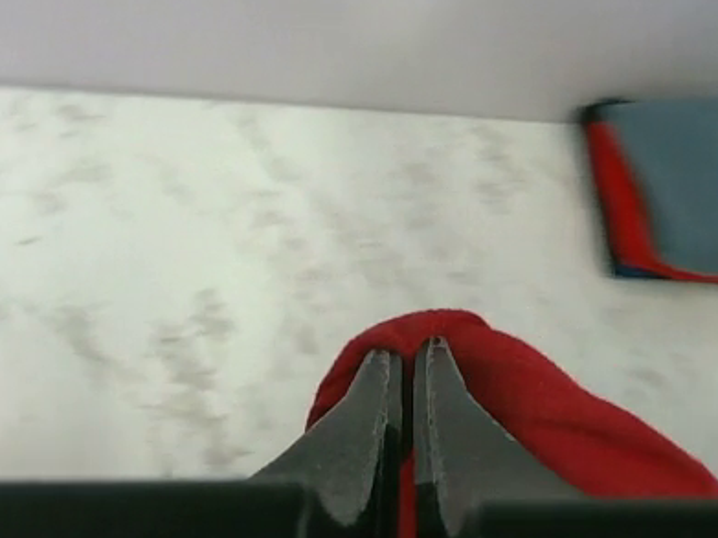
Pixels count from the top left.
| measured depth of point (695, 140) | 29 in |
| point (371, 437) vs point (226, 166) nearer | point (371, 437) |
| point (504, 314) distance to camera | 27 in |
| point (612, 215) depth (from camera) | 29 in |
